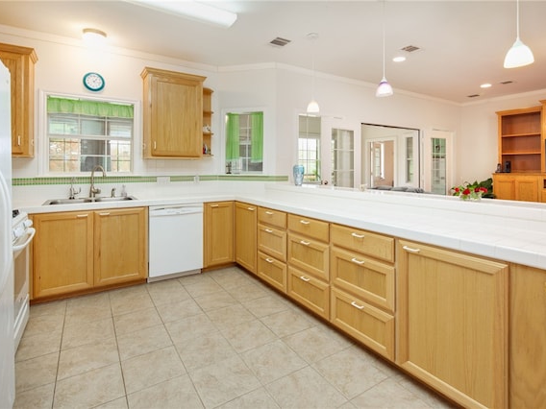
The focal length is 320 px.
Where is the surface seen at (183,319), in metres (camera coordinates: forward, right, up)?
(2.81, -0.79, -1.01)

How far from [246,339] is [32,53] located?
349 centimetres

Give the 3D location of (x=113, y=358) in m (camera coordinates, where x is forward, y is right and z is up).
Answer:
(2.24, -1.11, -1.08)

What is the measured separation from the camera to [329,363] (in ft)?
7.12

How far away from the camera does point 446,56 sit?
14.2ft

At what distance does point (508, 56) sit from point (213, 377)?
2.98 m

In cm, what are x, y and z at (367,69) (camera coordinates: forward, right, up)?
(484, 143, 203)

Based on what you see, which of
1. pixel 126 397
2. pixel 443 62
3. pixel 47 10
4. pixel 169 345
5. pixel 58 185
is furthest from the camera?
pixel 443 62

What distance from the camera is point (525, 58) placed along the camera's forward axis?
2.22 m

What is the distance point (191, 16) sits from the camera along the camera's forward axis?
9.74 ft

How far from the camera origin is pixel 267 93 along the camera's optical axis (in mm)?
4508

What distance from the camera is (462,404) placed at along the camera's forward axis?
1.66m

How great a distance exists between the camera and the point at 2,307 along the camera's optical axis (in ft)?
4.78

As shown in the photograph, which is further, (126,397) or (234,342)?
(234,342)

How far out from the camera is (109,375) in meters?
2.05

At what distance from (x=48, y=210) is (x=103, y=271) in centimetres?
80

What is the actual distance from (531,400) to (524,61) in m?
2.11

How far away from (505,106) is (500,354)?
709 cm

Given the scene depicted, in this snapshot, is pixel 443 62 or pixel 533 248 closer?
pixel 533 248

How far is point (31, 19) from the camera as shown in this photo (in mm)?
3217

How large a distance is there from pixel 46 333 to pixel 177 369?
1.25m

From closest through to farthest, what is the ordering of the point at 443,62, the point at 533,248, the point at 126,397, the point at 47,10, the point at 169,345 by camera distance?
the point at 533,248
the point at 126,397
the point at 169,345
the point at 47,10
the point at 443,62

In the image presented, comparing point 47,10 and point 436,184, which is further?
point 436,184
